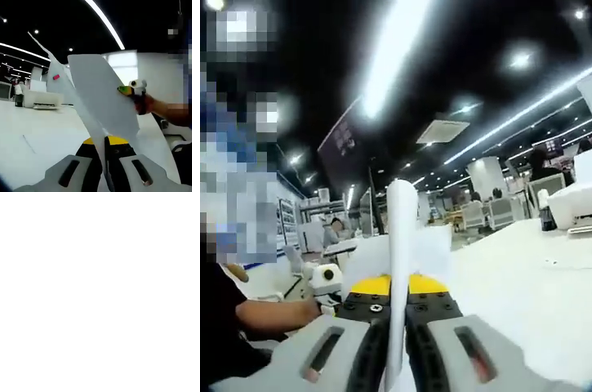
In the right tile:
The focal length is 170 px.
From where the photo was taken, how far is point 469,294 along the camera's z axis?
324 millimetres

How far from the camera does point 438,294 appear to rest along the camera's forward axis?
0.08 meters

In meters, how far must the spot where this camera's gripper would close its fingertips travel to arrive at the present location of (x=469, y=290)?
0.32

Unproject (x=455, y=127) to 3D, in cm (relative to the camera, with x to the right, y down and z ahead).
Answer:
(118.6, -139.5, 312.7)

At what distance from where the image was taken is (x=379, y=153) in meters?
0.79

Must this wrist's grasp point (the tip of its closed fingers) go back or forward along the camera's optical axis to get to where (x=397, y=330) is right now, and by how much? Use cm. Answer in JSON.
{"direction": "back", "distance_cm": 5.7}

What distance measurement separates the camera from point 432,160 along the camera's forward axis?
16.718 ft

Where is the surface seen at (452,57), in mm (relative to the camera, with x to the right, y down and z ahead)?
(780, -1939, 1724)

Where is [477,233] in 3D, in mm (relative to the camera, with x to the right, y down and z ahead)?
(1840, 839, 3534)

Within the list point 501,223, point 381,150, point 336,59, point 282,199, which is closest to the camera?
point 381,150

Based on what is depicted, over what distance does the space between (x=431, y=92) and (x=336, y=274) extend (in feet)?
9.57

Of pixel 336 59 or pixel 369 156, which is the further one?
pixel 336 59

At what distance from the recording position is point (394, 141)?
3768 mm

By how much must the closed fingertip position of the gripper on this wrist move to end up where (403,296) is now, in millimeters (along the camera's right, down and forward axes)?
(-9, -2, -43)

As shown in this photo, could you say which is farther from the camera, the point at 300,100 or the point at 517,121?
the point at 517,121

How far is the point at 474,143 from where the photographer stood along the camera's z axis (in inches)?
168.03

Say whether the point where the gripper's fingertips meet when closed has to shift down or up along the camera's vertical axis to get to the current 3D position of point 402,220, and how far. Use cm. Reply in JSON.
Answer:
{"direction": "up", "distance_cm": 4.0}

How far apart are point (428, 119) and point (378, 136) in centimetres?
263.7

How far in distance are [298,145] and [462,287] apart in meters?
3.62

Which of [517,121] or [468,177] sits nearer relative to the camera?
[517,121]

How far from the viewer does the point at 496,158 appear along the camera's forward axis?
197.10 inches

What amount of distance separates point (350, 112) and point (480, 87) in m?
2.72

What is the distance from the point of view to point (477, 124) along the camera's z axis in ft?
11.47

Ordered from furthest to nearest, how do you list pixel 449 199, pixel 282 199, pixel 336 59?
1. pixel 449 199
2. pixel 282 199
3. pixel 336 59

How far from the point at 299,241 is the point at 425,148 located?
4027 millimetres

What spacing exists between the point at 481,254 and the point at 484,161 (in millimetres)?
5334

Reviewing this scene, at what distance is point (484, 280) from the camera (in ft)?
1.20
